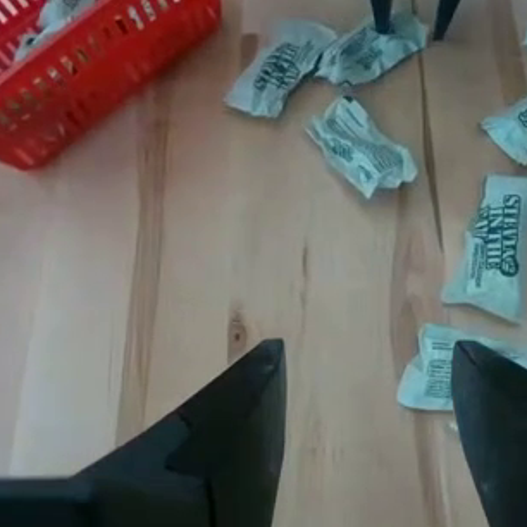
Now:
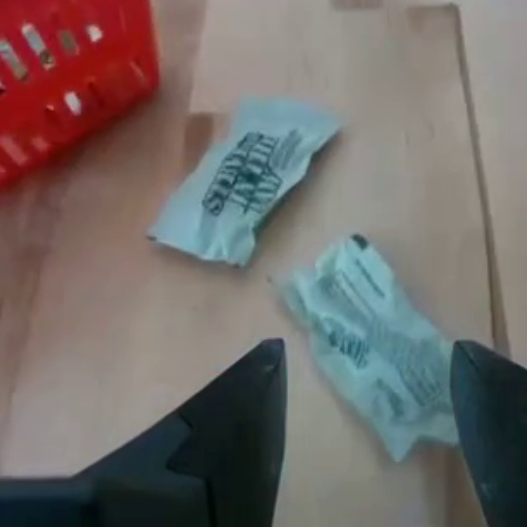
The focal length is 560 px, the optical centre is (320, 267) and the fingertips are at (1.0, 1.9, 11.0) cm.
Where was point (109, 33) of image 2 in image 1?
out of view
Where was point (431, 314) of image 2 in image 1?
[388, 133]
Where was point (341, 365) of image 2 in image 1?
[340, 162]
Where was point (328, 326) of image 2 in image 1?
[331, 142]
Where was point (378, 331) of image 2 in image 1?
[358, 142]
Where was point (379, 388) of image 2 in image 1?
[359, 169]
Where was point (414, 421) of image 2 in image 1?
[376, 179]
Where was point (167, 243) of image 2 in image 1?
[236, 107]
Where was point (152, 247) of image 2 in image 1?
[226, 111]
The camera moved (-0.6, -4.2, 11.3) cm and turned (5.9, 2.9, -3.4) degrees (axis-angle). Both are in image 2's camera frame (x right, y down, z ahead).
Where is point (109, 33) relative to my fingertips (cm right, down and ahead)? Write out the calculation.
Same point in image 1: out of view, so can't triangulate
Depth by eye ≈ 14.6 cm
Right of the camera = (x - centre x) · depth / focal length = (109 - 320) · 14.6 / 560 = -5.5 cm
Down from the camera = (y - centre y) · depth / focal length = (33 - 267) · 14.6 / 560 = -6.1 cm
From the fingertips = (right, down, depth) - fingertips = (-5.5, -6.1, 14.6) - (1.0, 1.9, 11.0) = (-6.5, -8.0, 3.6) cm
Is that point where the fingertips would close? no
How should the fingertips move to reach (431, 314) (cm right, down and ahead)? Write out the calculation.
Same point in image 1: (388, 133)
Lens distortion: small
Without the rotation = (388, 133) rotated by (-5.9, -2.9, 3.4) degrees = (364, 197)
Disparity in y = 197 - 314 = -117 px
Pixels from centre = 197 - 267 = -70 px
Depth = (focal length · move down - pixels from centre · move ahead) / disparity = (560 · (-4.2) - (-70) · 11.3) / (-117) = (-2352 - (-791)) / (-117) = -1561 / (-117) = 13.3 cm
Right of the camera = (x - centre x) · depth / focal length = (431 - 320) · 13.3 / 560 = 2.6 cm
Down from the camera = (y - centre y) · depth / focal length = (314 - 267) · 13.3 / 560 = 1.1 cm
From the fingertips = (right, down, depth) - fingertips = (2.6, 1.1, 13.3) - (1.0, 1.9, 11.0) = (1.6, -0.8, 2.3) cm
Is that point where the fingertips would close? no
